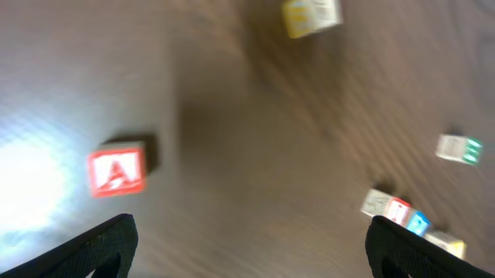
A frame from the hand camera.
**Question:** quick check: the block at 459,149 left or right of the tool tip
**Answer:** right

**Question:** how much further forward from the jaw tips to the block at 459,149
(Unit: cm)
**Answer:** ~20.0 cm

